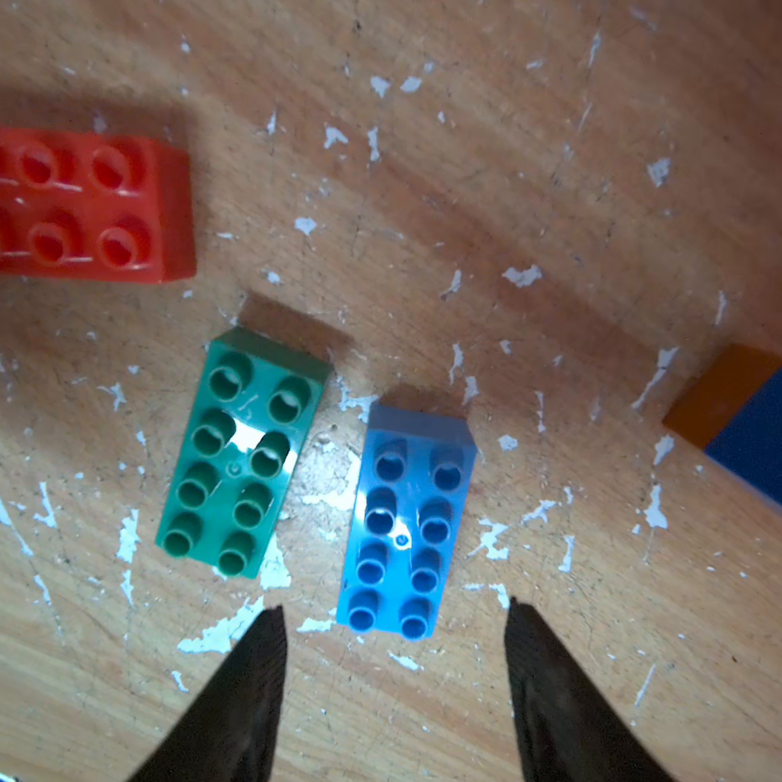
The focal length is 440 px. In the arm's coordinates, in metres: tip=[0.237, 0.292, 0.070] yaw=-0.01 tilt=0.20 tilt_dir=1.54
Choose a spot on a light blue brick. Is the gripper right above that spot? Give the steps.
Light blue brick: pixel (405, 521)
Where the gripper would land: (399, 530)
Gap right in the image ≈ 0.001 m
Gap up in the image ≈ 0.003 m
Image right, in the arm's axes = (cos(yaw), sin(yaw)) = (cos(-0.01), sin(-0.01)) = (1.000, -0.010)
Image up, in the arm's axes = (-sin(yaw), cos(yaw)) = (0.010, 1.000)
Move = gap right · image right + gap up · image up = 0.001 · (1.000, -0.010) + 0.003 · (0.010, 1.000) = (0.001, 0.003) m
Goal = tip + move = (0.237, 0.292) + (0.001, 0.003) = (0.238, 0.295) m
Distance to move = √(0.001² + 0.003²) = 0.003 m
Lined up (within 0.02 m)? 0.003 < 0.02, so yes
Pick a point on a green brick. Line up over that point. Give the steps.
Green brick: pixel (236, 455)
Where the gripper would land: (399, 530)
Gap right in the image ≈ -0.046 m
Gap up in the image ≈ 0.024 m
Image right, in the arm's axes = (cos(yaw), sin(yaw)) = (cos(-0.01), sin(-0.01)) = (1.000, -0.010)
Image up, in the arm's axes = (-sin(yaw), cos(yaw)) = (0.010, 1.000)
Move = gap right · image right + gap up · image up = -0.046 · (1.000, -0.010) + 0.024 · (0.010, 1.000) = (-0.046, 0.024) m
Goal = tip + move = (0.237, 0.292) + (-0.046, 0.024) = (0.191, 0.316) m
Distance to move = √((-0.046)² + 0.024²) = 0.052 m
Lined up before the move (within 0.02 m)? 0.052 ≥ 0.02, so no
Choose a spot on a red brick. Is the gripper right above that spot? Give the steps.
Red brick: pixel (34, 203)
Where the gripper would land: (399, 530)
Gap right in the image ≈ -0.088 m
Gap up in the image ≈ 0.084 m
Image right, in the arm's axes = (cos(yaw), sin(yaw)) = (cos(-0.01), sin(-0.01)) = (1.000, -0.010)
Image up, in the arm's axes = (-sin(yaw), cos(yaw)) = (0.010, 1.000)
Move = gap right · image right + gap up · image up = -0.088 · (1.000, -0.010) + 0.084 · (0.010, 1.000) = (-0.087, 0.085) m
Goal = tip + move = (0.237, 0.292) + (-0.087, 0.085) = (0.150, 0.377) m
Distance to move = √((-0.087)² + 0.085²) = 0.122 m
Lined up (within 0.02 m)? 0.122 ≥ 0.02, so no
